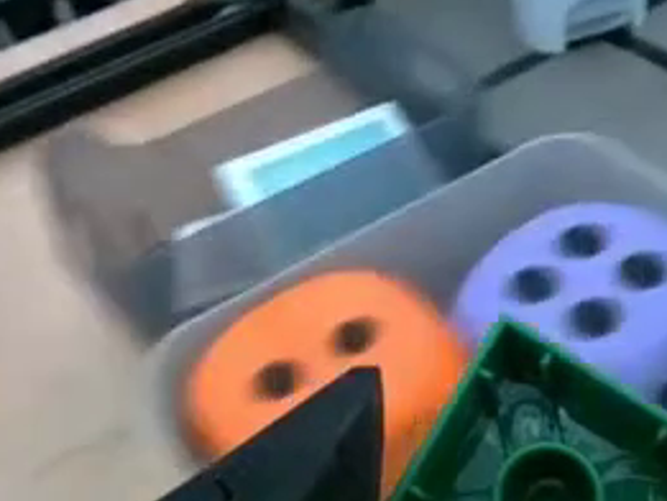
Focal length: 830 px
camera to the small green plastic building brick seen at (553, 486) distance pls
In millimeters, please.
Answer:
99 mm
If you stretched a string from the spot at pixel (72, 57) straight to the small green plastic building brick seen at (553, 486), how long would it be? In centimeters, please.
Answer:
65.3 cm
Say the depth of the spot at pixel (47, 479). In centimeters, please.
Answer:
38.2 cm
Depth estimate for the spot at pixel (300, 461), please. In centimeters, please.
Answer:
7.7 cm
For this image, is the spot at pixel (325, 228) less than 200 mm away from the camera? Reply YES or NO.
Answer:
NO
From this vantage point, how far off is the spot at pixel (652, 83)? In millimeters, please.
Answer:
1934 mm
